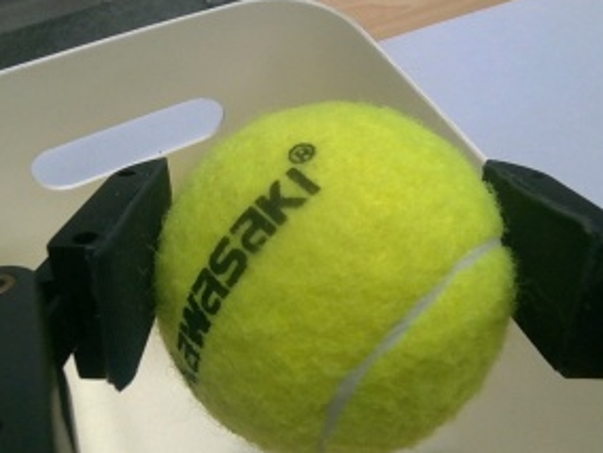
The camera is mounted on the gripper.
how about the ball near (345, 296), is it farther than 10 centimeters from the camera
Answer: no
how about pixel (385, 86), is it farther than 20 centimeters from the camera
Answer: no
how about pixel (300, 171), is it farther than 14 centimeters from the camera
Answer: no
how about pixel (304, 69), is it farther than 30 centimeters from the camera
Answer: no
